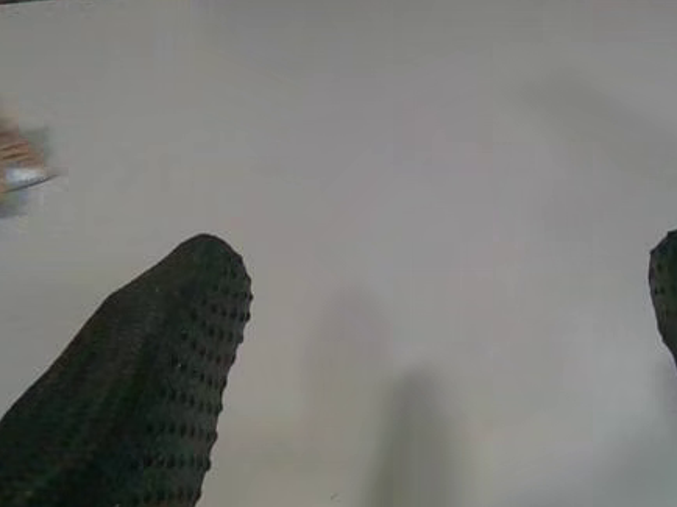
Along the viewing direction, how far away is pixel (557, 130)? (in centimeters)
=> 30.1 centimeters
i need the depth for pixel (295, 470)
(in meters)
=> 0.175 meters
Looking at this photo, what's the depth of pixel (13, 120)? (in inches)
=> 14.3 inches
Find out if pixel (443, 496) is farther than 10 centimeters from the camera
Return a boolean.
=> true
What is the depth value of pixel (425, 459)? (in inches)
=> 6.8 inches
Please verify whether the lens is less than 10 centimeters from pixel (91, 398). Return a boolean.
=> true
